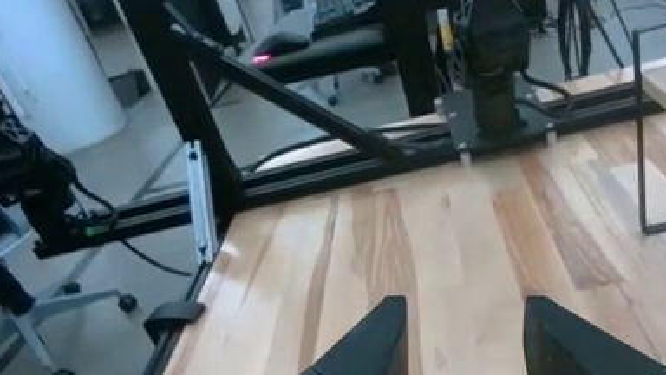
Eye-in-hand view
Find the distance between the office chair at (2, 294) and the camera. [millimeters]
1888 millimeters
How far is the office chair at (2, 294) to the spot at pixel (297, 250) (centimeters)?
162.0 centimeters
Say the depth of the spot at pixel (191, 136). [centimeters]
72.1 centimeters
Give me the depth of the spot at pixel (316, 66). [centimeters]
120.6 centimeters
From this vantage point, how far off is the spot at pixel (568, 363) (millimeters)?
76 millimeters
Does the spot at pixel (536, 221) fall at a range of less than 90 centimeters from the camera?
Yes
